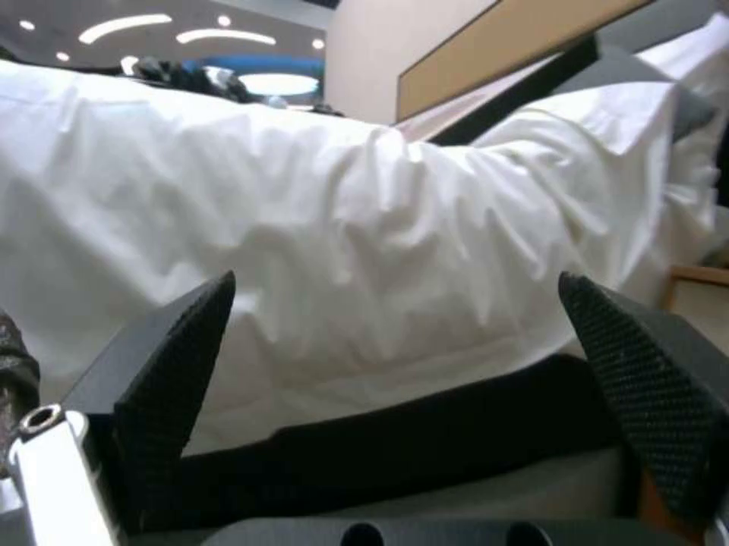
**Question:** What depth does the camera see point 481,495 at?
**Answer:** Approximately 54.8 centimetres

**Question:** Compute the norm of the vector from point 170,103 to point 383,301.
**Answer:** Approximately 26.3 centimetres

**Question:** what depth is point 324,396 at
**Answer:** Approximately 40.4 centimetres

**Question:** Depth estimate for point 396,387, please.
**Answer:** Approximately 43.1 centimetres

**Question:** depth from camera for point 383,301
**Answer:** Approximately 40.6 centimetres

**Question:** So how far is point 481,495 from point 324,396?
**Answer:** Approximately 29.9 centimetres

